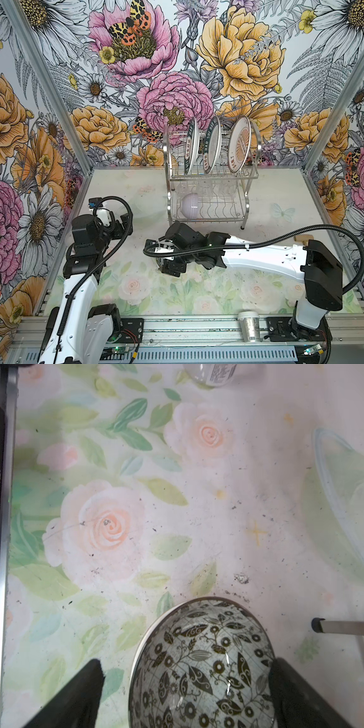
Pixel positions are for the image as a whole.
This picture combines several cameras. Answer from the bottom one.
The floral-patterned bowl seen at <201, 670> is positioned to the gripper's right.
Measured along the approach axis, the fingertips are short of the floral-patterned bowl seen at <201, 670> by seven centimetres.
